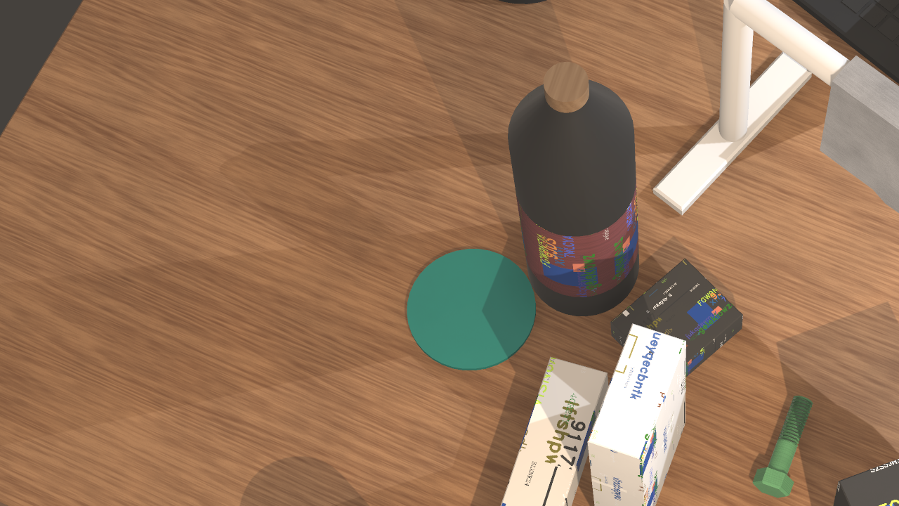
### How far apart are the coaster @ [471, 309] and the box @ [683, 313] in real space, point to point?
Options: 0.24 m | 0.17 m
0.17 m

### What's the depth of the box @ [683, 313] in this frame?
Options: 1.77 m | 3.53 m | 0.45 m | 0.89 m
1.77 m

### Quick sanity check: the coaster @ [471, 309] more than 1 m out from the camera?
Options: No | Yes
Yes

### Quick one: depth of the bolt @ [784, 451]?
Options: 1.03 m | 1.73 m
1.73 m

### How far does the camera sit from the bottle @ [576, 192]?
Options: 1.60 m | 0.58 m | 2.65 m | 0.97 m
1.60 m

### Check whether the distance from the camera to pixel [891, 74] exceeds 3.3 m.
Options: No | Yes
No

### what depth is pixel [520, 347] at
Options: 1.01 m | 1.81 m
1.81 m

